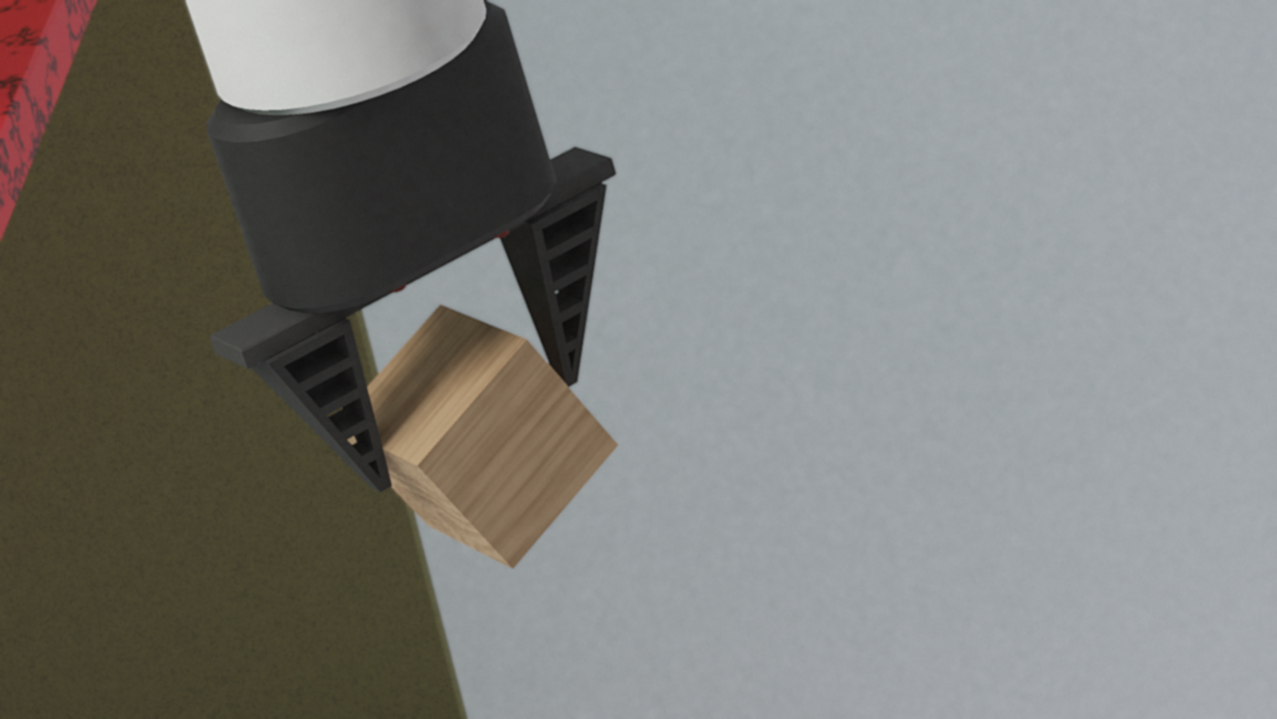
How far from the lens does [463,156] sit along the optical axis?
0.89m

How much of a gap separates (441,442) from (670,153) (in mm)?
2141

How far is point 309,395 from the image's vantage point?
35.99 inches

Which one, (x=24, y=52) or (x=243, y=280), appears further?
(x=243, y=280)

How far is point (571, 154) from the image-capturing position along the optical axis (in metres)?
0.95

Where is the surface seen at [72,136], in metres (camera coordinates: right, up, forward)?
(-0.346, 0.136, 2.059)

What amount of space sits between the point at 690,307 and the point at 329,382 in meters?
1.87

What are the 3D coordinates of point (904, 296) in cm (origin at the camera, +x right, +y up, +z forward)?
(21.6, 5.1, 273.6)

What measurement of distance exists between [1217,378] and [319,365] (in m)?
1.72

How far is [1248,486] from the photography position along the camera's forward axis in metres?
2.41

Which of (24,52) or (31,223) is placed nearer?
(24,52)

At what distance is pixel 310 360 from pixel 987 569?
4.965 feet

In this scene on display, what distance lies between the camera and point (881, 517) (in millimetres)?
2460

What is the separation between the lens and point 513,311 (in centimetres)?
283.7

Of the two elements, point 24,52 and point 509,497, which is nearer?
point 509,497

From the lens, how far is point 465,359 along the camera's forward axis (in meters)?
0.93

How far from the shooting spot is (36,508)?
7.205 feet
